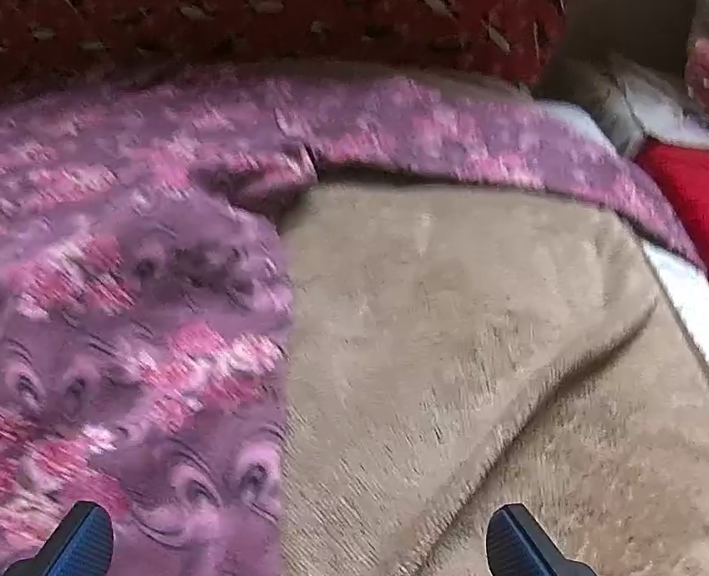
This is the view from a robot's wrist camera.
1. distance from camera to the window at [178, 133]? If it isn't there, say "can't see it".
can't see it
